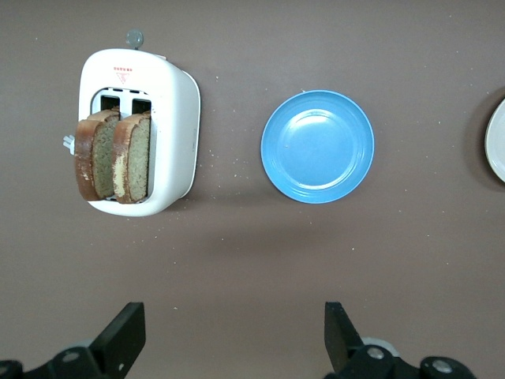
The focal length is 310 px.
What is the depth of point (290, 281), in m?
0.61
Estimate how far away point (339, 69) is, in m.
0.53
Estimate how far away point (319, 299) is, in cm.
62.0
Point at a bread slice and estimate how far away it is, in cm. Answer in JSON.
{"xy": [132, 133], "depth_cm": 34.4}
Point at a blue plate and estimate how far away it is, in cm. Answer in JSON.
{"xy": [318, 136], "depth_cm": 54.8}
